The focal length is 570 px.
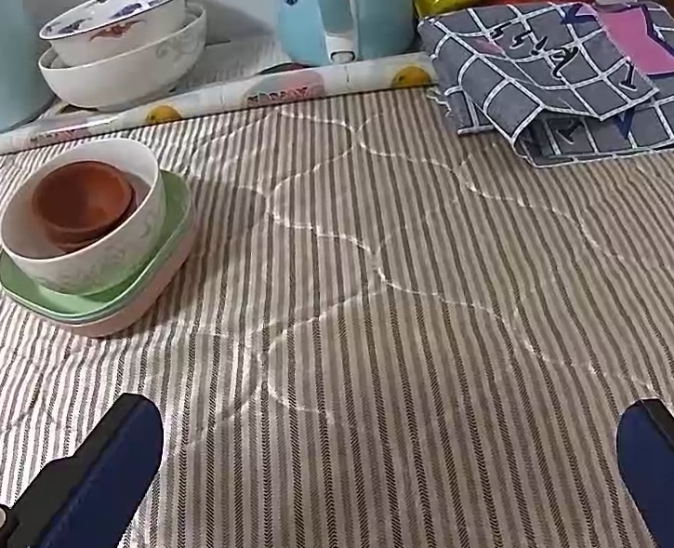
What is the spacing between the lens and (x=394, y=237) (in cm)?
40.0

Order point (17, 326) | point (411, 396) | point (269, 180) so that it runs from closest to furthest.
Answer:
point (411, 396), point (17, 326), point (269, 180)

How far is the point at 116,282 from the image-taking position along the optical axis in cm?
34.7

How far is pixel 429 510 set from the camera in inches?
10.47

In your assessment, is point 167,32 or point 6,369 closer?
point 6,369

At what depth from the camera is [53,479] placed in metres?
0.08

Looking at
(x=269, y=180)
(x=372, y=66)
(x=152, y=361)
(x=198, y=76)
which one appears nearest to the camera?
(x=152, y=361)

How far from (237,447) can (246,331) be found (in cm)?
8.0

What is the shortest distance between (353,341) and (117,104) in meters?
0.37

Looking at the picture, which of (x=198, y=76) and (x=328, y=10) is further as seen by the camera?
(x=198, y=76)

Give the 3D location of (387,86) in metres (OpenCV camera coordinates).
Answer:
(0.046, -0.179, 0.527)

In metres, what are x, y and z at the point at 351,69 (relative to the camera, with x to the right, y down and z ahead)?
(0.012, -0.194, 0.521)

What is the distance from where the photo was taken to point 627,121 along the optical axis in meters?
0.44

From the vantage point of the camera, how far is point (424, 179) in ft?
1.44

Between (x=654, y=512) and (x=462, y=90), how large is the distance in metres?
0.43

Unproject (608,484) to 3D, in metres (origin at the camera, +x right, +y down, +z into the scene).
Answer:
(0.137, 0.111, 0.258)

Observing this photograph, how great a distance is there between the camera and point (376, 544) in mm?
258

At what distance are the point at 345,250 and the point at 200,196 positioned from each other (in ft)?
0.46

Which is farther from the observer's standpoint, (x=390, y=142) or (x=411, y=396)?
(x=390, y=142)

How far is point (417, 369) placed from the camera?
12.72 inches

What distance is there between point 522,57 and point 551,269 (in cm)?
22.0

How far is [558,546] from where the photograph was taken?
9.53 inches

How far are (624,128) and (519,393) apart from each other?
0.28 metres
